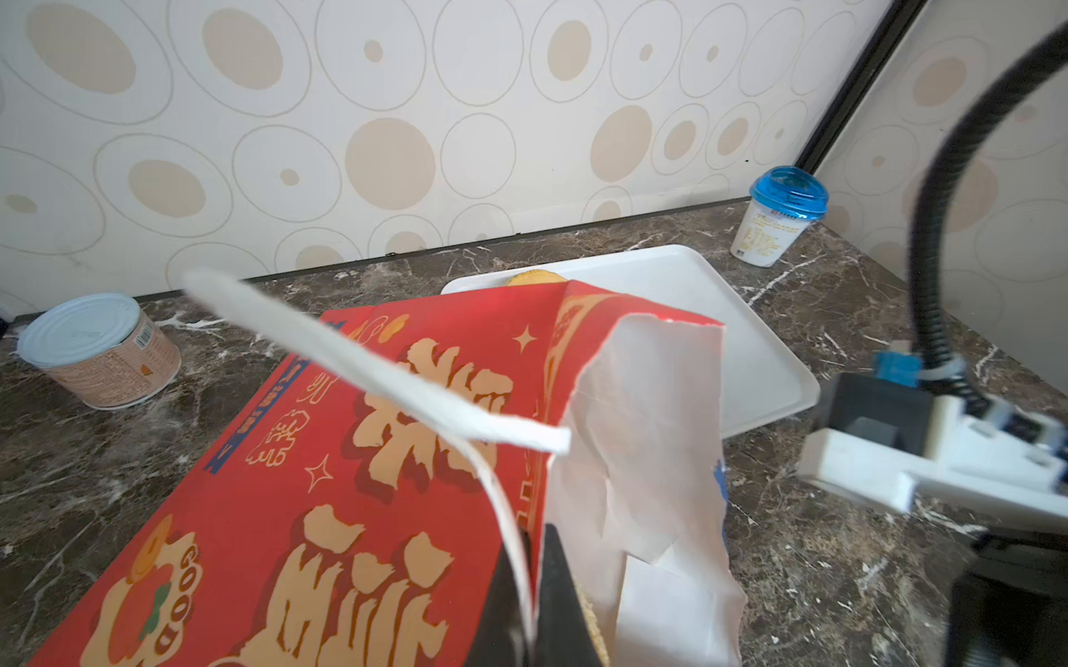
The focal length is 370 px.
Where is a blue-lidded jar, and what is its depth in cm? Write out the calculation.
Position in the image: (787, 204)
Opposite edges: (750, 191), (795, 239)
Size in pixels = √((795 - 750)² + (239 - 191)²) = 66 px
Physical size ≈ 8.9 cm
Depth = focal length · physical size / size in pixels = 370 · 8.9 / 66 = 49.9 cm
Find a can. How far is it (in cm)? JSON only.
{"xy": [94, 343], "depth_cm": 30.1}
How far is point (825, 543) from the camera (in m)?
0.320
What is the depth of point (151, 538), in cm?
16.4
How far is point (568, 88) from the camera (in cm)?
48.0
